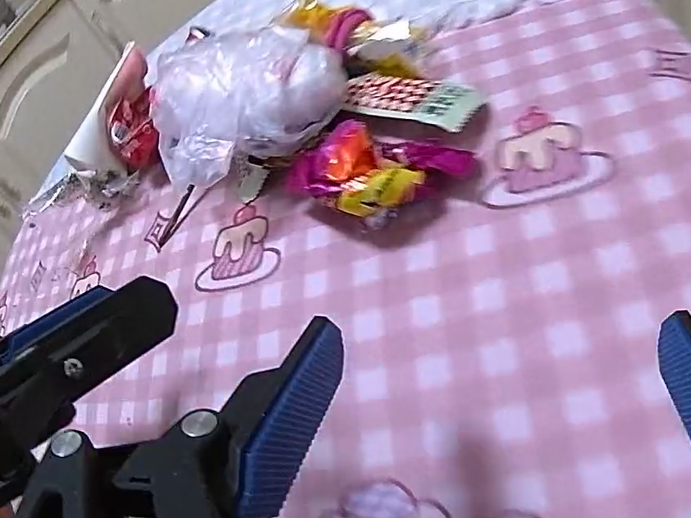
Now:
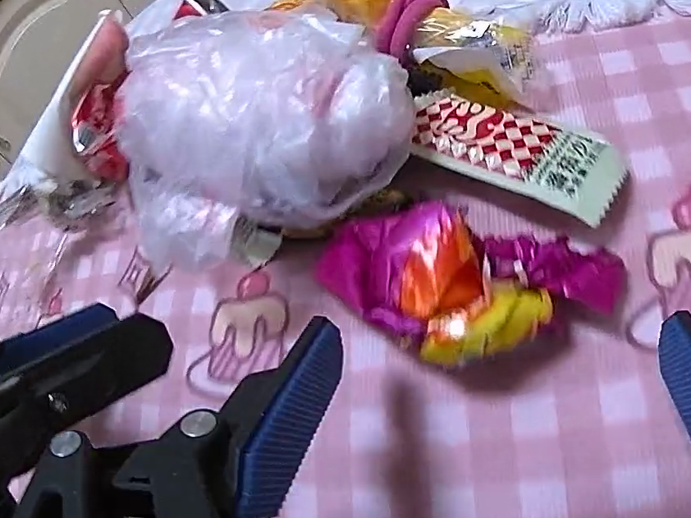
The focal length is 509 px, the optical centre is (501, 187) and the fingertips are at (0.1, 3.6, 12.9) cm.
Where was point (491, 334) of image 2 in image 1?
[380, 188]
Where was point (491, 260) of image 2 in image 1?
[384, 149]
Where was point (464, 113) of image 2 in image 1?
[379, 83]
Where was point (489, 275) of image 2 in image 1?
[379, 155]
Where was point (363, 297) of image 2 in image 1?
[308, 182]
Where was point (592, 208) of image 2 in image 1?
[453, 122]
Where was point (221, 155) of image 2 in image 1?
[224, 111]
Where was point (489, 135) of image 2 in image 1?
[393, 91]
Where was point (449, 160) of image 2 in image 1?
[367, 109]
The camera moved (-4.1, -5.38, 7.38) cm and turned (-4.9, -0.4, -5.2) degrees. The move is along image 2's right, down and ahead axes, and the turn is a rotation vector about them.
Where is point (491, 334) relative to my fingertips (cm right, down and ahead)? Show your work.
In image 1: (380, 188)
Lens distortion: small
Corrected for the turn = (380, 188) rotated by (4.9, 0.4, 5.2) degrees = (386, 134)
Shift in y = 134 - 334 = -200 px
Pixels from centre = 134 - 187 = -53 px
Depth = (focal length * move down - pixels from centre * move ahead) / shift = (509 * (-5.38) - (-53) * 7.38) / (-200) = (-2738.42 - (-391.14)) / (-200) = -2347.28 / (-200) = 11.7 cm
Right of the camera = (x - centre x) * depth / focal length = (491 - 501) * 11.7 / 509 = -0.2 cm
Down from the camera = (y - centre y) * depth / focal length = (334 - 187) * 11.7 / 509 = 3.4 cm
From the fingertips = (right, down, depth) - fingertips = (-0.2, 3.4, 11.7) - (0.1, 3.6, 12.9) = (-0.3, -0.2, -1.2) cm
Between the fingers? yes
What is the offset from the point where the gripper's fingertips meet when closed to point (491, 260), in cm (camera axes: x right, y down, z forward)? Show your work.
In image 1: (384, 149)
Lens distortion: small
Corrected for the turn = (384, 149) rotated by (4.9, 0.4, 5.2) degrees = (392, 95)
Shift in y = 95 - 260 = -165 px
Pixels from centre = 95 - 187 = -92 px
Depth = (focal length * move down - pixels from centre * move ahead) / shift = (509 * (-5.38) - (-92) * 7.38) / (-165) = (-2738.42 - (-678.96)) / (-165) = -2059.46 / (-165) = 12.5 cm
Right of the camera = (x - centre x) * depth / focal length = (491 - 501) * 12.5 / 509 = -0.2 cm
Down from the camera = (y - centre y) * depth / focal length = (260 - 187) * 12.5 / 509 = 1.8 cm
From the fingertips = (right, down, depth) - fingertips = (-0.2, 1.8, 12.5) - (0.1, 3.6, 12.9) = (-0.3, -1.8, -0.4) cm
Between the fingers? no
